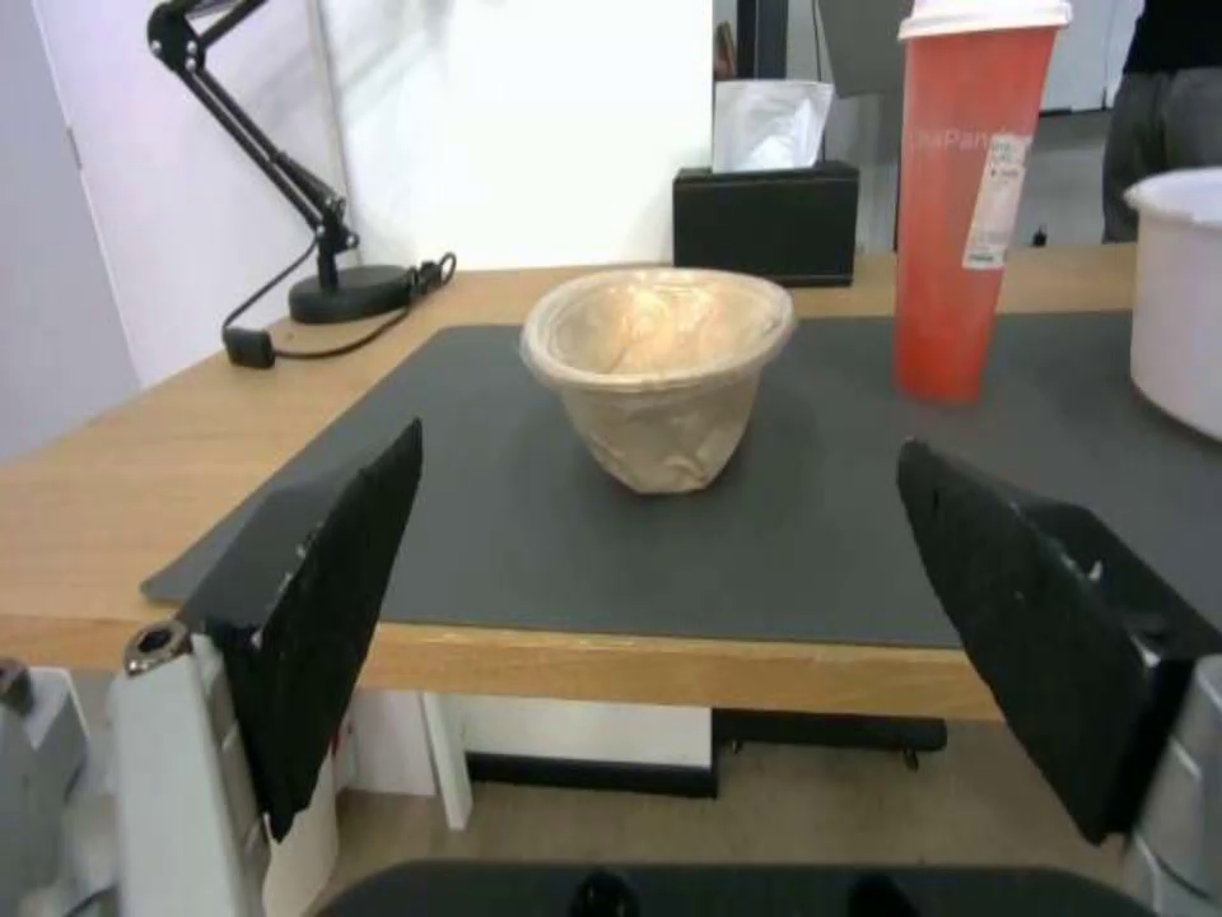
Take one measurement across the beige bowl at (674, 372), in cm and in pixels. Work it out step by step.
Actual size: about 13.2 cm
Endpoints: (535, 307), (750, 408)
Size in pixels = sqrt((750 - 535)^2 + (408 - 307)^2) = 238 px
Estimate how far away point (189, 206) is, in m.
0.896
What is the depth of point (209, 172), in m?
0.878
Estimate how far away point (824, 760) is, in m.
1.191
